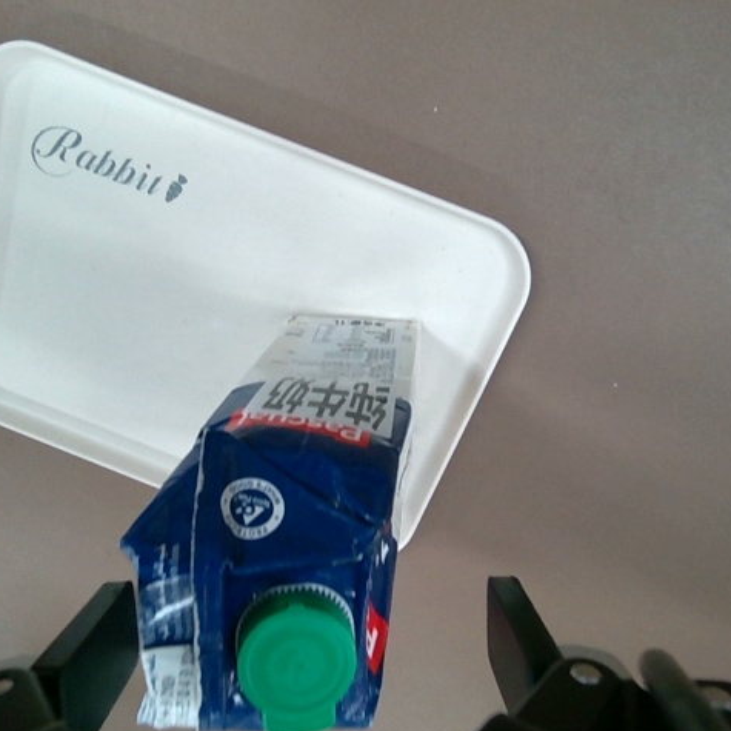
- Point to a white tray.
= (119, 293)
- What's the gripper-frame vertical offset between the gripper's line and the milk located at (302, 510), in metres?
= 0.023 up
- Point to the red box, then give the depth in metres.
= No red box in this image
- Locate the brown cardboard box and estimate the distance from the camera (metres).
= Not found
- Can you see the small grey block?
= No
